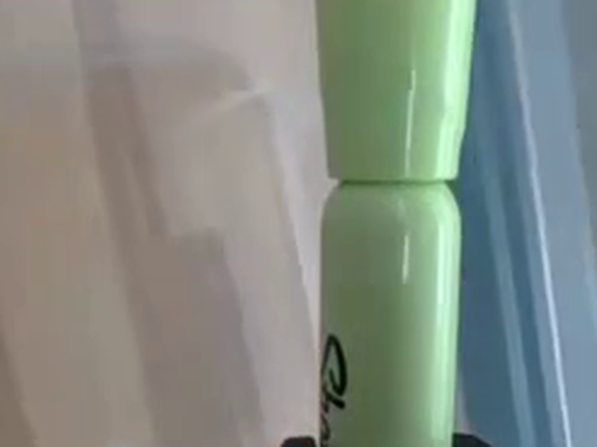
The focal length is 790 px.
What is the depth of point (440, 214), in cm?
8.4
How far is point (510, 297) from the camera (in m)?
0.219
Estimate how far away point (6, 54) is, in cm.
16.1
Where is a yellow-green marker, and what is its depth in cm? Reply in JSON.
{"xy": [387, 261], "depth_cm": 8.4}
